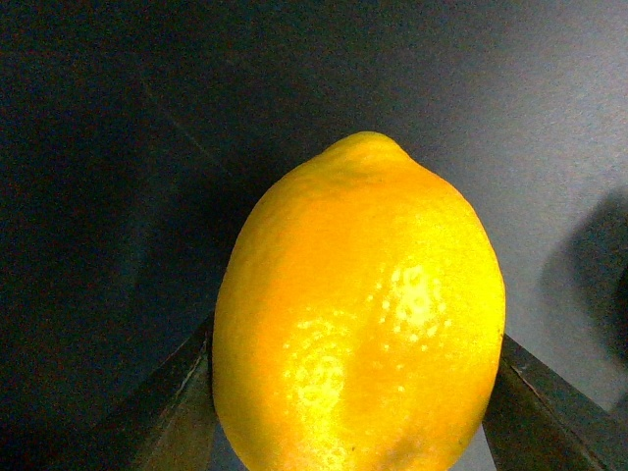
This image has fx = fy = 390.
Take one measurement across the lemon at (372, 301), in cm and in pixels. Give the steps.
Actual span ≈ 5.7 cm
Edges: (217, 301), (504, 301)
Apparent span = 504 - 217 = 287 px
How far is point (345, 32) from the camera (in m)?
0.127
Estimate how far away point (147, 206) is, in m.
0.139
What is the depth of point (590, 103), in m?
0.127
